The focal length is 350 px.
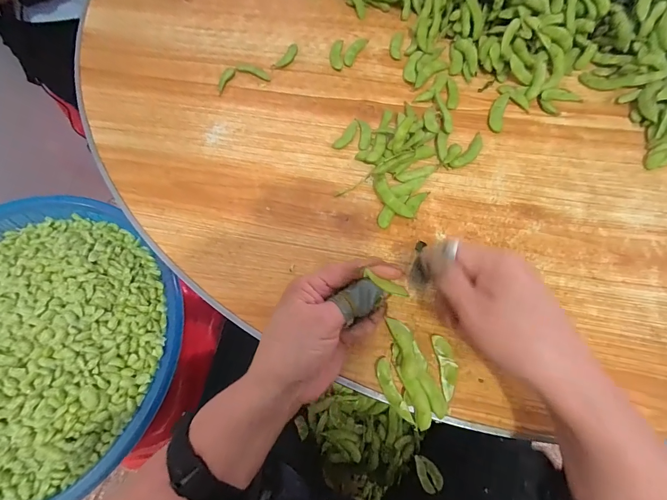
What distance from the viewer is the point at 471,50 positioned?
41.9 cm

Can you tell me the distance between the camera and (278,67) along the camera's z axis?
43.2 cm

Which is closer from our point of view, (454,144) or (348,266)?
(348,266)

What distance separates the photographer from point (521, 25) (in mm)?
408

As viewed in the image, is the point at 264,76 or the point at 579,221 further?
the point at 264,76

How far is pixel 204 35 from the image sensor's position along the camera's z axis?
0.45 metres

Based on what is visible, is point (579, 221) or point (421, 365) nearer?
point (421, 365)

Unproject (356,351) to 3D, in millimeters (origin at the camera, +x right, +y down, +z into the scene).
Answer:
(20, 88, 304)

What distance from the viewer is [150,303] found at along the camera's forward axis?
447mm

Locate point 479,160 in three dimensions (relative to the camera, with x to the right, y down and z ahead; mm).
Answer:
(158, -97, 379)

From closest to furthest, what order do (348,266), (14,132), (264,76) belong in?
(348,266)
(264,76)
(14,132)

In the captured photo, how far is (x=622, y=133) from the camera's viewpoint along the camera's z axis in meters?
0.39

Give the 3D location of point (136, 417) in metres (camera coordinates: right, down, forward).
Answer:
(-0.224, 0.191, 0.395)

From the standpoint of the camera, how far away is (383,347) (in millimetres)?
307

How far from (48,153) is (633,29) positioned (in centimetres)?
126.1

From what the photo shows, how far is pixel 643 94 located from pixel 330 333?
1.459 ft

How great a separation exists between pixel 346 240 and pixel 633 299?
269 mm

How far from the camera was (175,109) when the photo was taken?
0.41 metres

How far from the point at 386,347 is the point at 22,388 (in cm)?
39.4

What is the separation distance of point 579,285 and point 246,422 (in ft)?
1.04

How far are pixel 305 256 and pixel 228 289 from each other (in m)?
0.08

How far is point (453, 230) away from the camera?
1.155 feet

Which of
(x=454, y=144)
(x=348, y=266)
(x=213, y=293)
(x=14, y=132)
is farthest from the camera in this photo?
(x=14, y=132)
